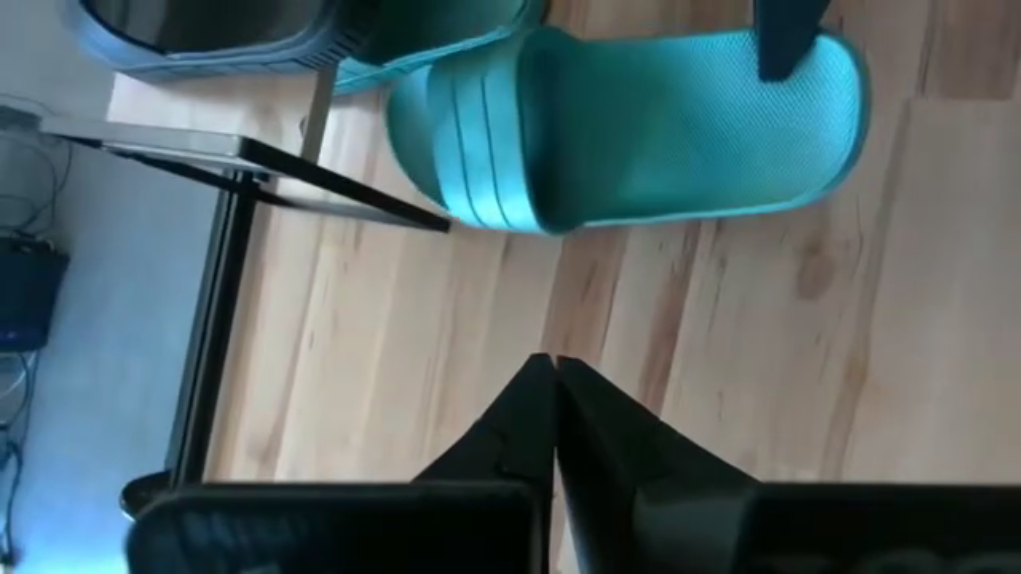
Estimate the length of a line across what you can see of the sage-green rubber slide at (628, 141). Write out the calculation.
Physical size ≈ 8.1 cm
Edges: (628, 40), (628, 224)
Apparent size = 224 − 40 = 184 px
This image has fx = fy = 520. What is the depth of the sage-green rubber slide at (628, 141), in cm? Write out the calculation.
Depth = focal length × physical size ÷ apparent size = 520 × 8.1 ÷ 184 = 22.9 cm
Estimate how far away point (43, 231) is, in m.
2.372
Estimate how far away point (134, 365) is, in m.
2.016
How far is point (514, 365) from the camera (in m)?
0.365
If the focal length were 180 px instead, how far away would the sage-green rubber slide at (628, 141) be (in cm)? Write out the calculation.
Depth = focal length × physical size ÷ apparent size = 180 × 8.1 ÷ 184 = 7.9 cm
